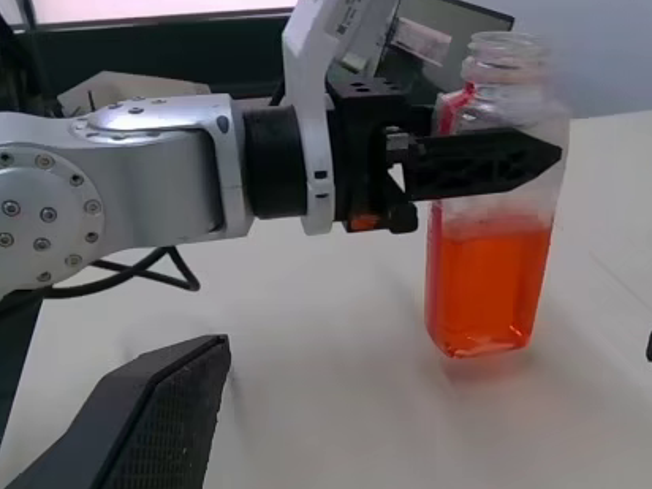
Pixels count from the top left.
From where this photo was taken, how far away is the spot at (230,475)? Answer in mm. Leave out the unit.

287

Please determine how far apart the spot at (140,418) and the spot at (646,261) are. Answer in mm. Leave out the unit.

442

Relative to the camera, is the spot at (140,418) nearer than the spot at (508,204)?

yes

